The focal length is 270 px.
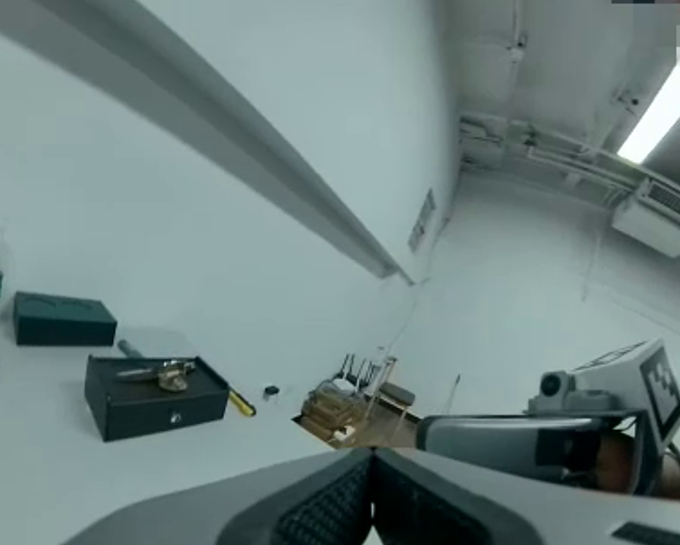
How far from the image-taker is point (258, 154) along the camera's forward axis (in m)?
0.973

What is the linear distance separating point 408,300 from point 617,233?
98.59 inches

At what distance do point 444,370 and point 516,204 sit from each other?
203.6cm

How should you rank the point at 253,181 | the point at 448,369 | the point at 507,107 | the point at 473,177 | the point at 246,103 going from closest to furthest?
the point at 246,103
the point at 253,181
the point at 507,107
the point at 448,369
the point at 473,177

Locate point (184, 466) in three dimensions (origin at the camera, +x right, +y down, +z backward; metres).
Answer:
(-0.250, 0.289, -0.332)

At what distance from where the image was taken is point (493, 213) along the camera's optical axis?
9.157ft

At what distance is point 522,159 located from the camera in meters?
2.530

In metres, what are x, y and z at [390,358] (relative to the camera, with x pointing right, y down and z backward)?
(0.468, 0.800, -2.426)

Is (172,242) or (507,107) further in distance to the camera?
(507,107)

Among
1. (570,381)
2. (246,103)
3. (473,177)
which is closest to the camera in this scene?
(570,381)

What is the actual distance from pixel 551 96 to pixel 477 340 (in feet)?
7.787

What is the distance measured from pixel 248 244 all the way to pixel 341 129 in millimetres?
595

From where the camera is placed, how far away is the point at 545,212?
254.1 cm

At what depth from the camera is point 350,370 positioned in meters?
2.318

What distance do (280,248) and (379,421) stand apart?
2052 mm

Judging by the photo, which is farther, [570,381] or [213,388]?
[213,388]

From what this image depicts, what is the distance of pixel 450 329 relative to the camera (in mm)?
2696

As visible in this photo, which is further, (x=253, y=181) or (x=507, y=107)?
(x=507, y=107)

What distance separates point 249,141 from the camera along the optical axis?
920 mm

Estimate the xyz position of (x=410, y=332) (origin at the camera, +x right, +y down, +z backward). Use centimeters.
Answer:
(77.2, 65.9, -287.0)

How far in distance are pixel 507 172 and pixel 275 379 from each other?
3.190m

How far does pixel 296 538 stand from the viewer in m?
0.048

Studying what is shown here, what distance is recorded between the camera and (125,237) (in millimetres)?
673
